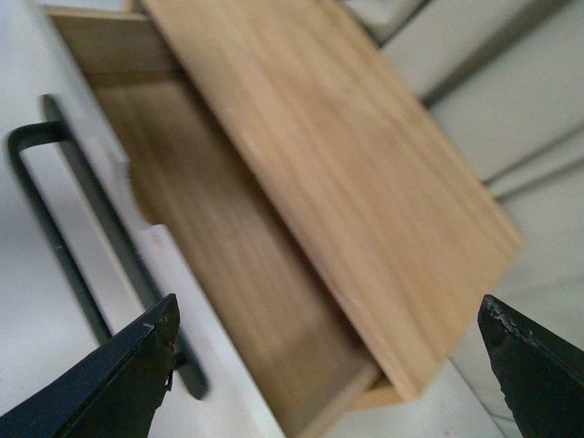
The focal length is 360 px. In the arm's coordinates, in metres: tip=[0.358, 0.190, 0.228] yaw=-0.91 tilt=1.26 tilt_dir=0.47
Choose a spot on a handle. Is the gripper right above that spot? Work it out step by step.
Handle: at (53, 131)
Going straight down, the gripper lands at: (212, 376)
Error right in the picture: about -0.108 m
Error up in the picture: about 0.128 m
Picture right, in the arm's axes = (cos(yaw), sin(yaw)) = (cos(-0.91), sin(-0.91)) = (0.614, -0.790)
Picture up, in the arm's axes = (-sin(yaw), cos(yaw)) = (0.790, 0.614)
Move = error right * picture right + error up * picture up = -0.108 * (0.614, -0.790) + 0.128 * (0.790, 0.614) = (0.035, 0.164) m
New position = tip + move = (0.358, 0.190) + (0.035, 0.164) = (0.393, 0.354) m
Length of the move = sqrt(0.035^2 + 0.164^2) = 0.168 m
Lined up (within 0.02 m)? 0.168 >= 0.02, so no
